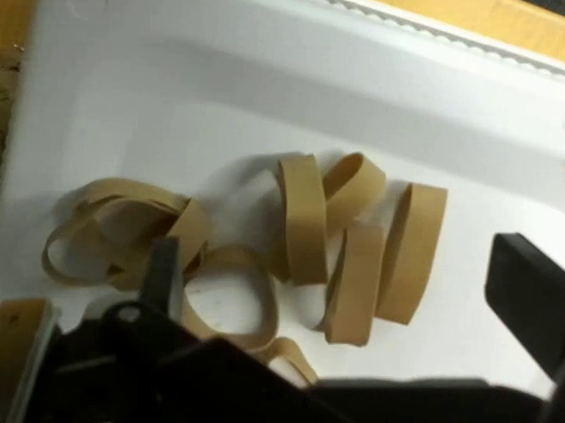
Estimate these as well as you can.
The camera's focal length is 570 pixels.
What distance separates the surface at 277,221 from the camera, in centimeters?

22.1 cm.

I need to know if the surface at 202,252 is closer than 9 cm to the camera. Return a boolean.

False

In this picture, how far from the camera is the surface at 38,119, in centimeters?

20.1 cm.

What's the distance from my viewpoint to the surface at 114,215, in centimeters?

21.1 cm.

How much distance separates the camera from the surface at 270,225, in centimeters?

22.2 cm.

